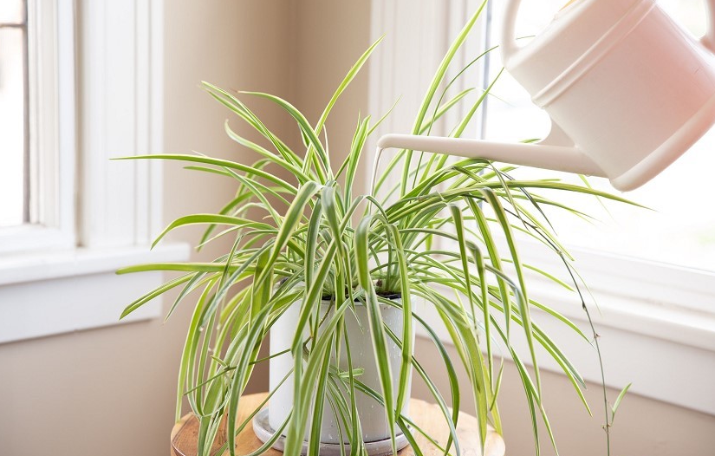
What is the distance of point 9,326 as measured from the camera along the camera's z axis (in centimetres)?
121

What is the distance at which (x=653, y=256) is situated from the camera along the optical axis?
4.05 ft

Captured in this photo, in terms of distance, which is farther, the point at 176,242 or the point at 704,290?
the point at 176,242

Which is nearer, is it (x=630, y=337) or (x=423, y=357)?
(x=630, y=337)

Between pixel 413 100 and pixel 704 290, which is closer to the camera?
pixel 704 290

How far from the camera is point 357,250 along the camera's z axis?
2.25 ft

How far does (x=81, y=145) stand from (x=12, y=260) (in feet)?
0.71

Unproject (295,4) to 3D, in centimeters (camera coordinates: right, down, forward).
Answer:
(-12, -44, 155)

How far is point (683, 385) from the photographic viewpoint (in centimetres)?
109

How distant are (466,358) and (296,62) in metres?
0.91

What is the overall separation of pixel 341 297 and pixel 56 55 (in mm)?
744

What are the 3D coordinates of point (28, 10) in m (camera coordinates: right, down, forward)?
(-0.53, -0.35, 1.26)

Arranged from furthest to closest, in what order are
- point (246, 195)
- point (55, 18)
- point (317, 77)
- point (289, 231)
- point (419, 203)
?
point (317, 77) → point (55, 18) → point (246, 195) → point (419, 203) → point (289, 231)

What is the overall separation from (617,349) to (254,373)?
74 centimetres

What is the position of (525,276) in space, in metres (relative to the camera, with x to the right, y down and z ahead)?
(0.28, 0.08, 1.31)

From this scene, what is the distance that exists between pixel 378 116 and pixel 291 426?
33.0 inches

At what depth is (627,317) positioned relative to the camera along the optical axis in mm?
1146

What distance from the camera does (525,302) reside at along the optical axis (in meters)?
0.72

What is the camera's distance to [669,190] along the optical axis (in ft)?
3.96

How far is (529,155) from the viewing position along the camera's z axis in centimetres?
77

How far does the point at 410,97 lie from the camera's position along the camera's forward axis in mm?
1374

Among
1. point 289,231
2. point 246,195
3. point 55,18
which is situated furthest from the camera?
point 55,18

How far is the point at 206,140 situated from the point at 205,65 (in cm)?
14
